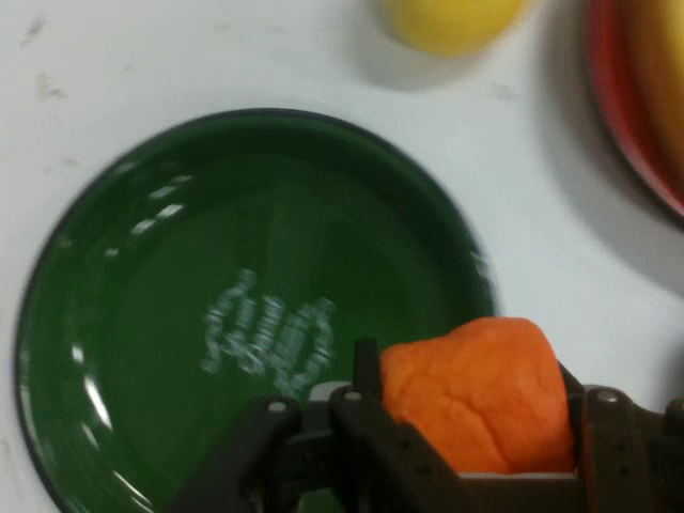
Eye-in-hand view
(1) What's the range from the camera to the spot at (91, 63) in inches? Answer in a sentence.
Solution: In this image, the depth of the spot at (91, 63) is roughly 13.9 inches.
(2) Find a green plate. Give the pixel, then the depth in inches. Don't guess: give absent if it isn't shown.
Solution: (129, 354), 12.7 inches
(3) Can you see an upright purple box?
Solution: No
